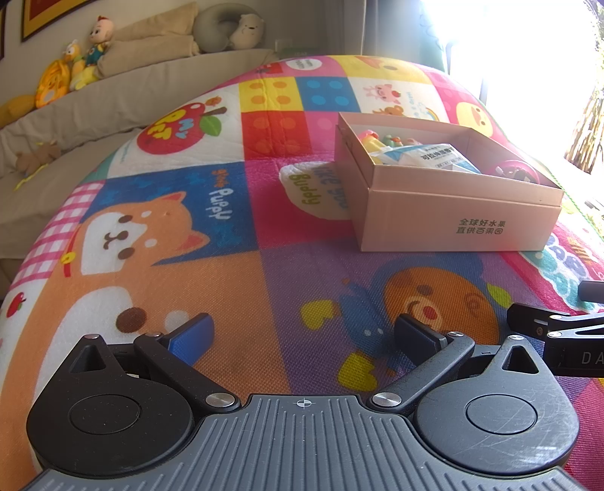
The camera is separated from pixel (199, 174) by 32.7 cm.
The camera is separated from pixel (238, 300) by 17.1 cm.
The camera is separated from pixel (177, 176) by 32.3 cm.
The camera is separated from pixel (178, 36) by 85.3 cm.
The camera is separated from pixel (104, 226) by 23.8 cm.
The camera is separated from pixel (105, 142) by 84.5 cm.
